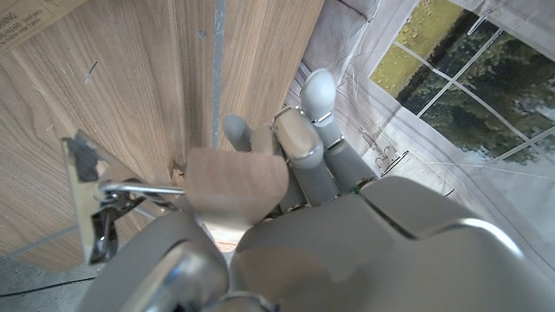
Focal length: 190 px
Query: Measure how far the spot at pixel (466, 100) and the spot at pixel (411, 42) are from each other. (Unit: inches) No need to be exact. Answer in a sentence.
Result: They're about 5 inches apart.
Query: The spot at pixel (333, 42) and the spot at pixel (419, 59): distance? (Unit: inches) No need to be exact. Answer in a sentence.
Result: The distance is about 8 inches.
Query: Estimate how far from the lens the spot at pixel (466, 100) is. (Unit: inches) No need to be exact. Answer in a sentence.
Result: The depth is 13 inches.
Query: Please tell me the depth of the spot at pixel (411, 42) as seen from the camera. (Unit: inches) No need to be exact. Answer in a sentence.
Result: It's 14 inches away.
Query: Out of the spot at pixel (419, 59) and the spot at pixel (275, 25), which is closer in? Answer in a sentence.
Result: The closer one is the spot at pixel (419, 59).
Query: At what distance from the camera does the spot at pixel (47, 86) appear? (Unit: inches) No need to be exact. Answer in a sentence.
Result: The spot at pixel (47, 86) sits about 10 inches away.
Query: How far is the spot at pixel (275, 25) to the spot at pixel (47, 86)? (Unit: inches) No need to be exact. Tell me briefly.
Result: Close to 15 inches.
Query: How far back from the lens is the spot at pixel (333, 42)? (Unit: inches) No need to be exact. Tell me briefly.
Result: About 19 inches.
